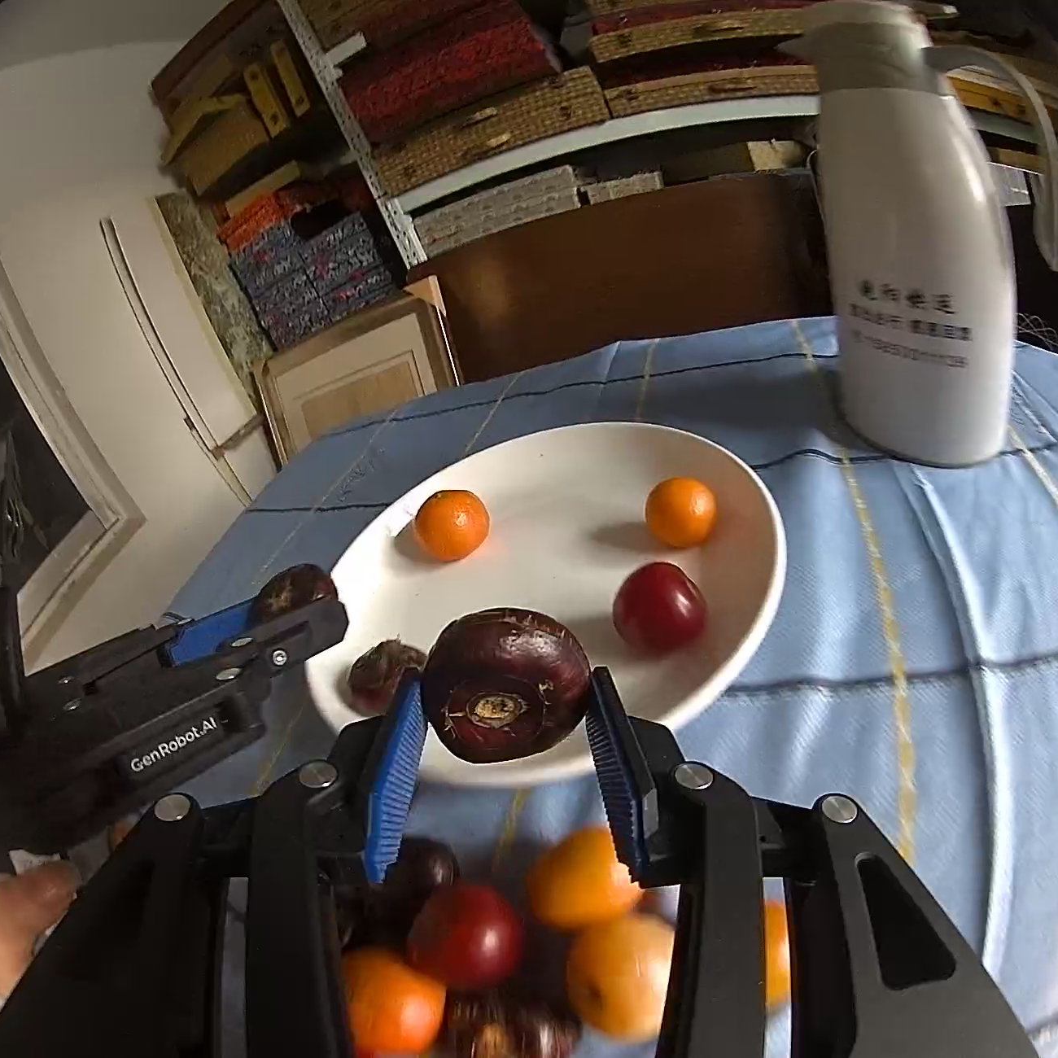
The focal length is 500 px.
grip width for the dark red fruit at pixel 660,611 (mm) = 37
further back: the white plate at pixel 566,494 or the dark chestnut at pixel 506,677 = white plate
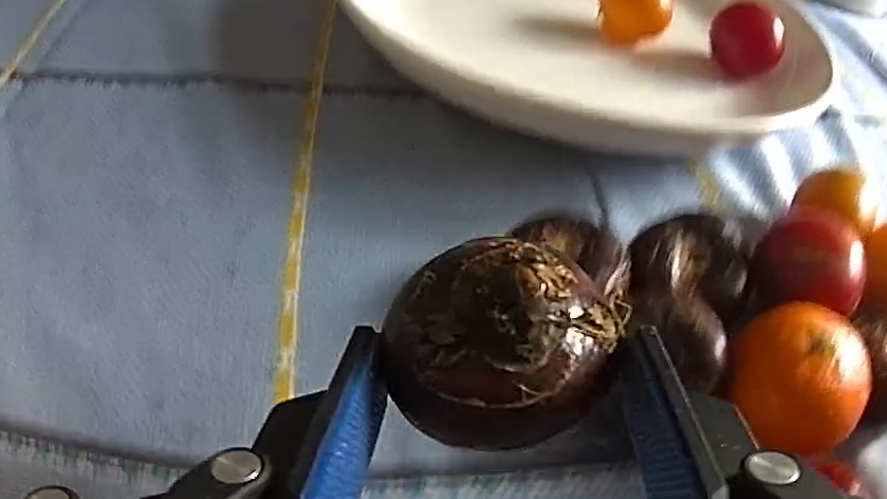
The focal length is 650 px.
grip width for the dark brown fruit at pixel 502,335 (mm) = 40
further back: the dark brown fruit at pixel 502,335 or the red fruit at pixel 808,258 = red fruit
